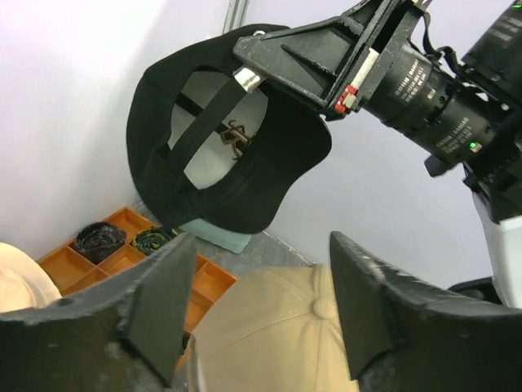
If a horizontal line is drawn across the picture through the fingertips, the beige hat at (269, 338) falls below it.
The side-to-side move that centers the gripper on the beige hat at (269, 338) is 0.5 centimeters to the right.
